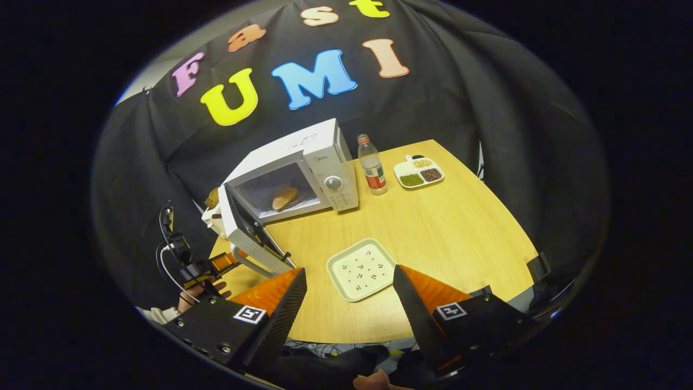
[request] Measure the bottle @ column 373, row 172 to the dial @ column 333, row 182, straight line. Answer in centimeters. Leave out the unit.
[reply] 12.5
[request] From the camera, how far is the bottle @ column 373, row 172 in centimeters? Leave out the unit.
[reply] 49.4
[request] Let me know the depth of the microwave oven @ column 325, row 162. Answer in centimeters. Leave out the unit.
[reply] 41.4
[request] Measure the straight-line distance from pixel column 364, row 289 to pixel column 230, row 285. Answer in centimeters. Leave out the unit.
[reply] 49.6
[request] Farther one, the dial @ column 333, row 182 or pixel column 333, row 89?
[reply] pixel column 333, row 89
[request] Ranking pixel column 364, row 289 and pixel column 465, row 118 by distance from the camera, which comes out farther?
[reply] pixel column 465, row 118
